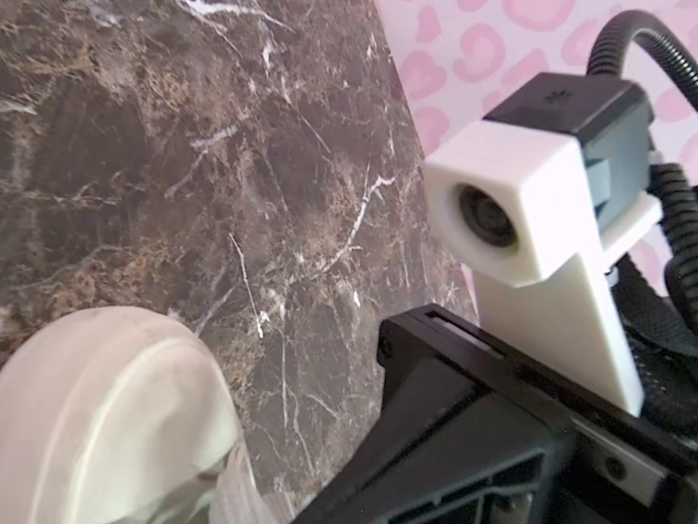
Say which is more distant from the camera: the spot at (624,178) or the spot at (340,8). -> The spot at (340,8)
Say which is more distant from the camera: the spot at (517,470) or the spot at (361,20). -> The spot at (361,20)
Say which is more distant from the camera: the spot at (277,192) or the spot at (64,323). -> The spot at (277,192)
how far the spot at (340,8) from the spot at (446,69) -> 20.9 cm
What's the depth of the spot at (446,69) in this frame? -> 68.6 cm
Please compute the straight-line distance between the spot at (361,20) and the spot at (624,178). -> 46.5 cm
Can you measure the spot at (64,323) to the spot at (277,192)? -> 19.4 cm
